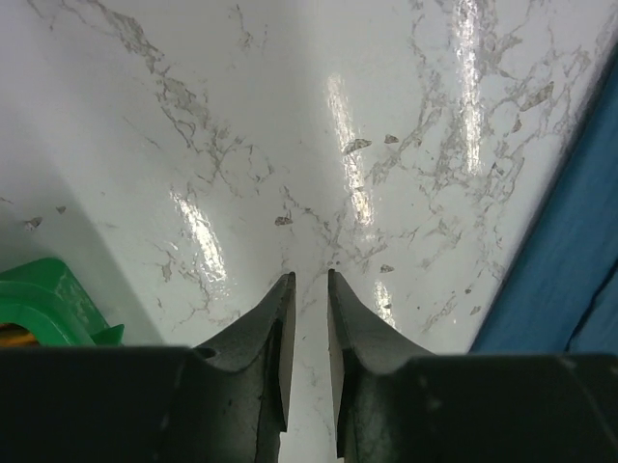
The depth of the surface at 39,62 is 6.2 in.
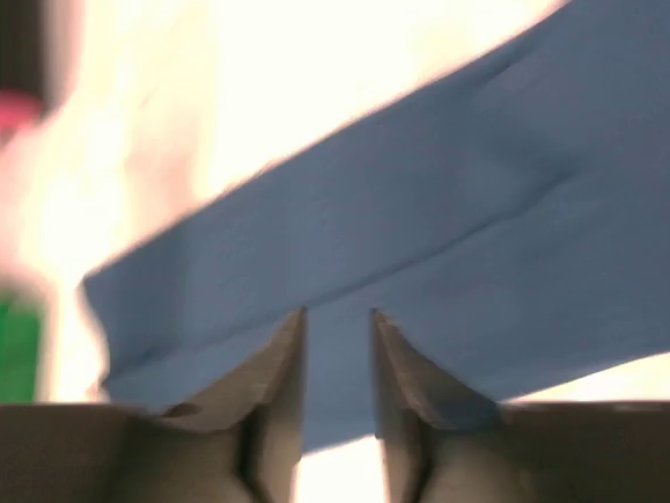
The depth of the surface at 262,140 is 15.6 in.
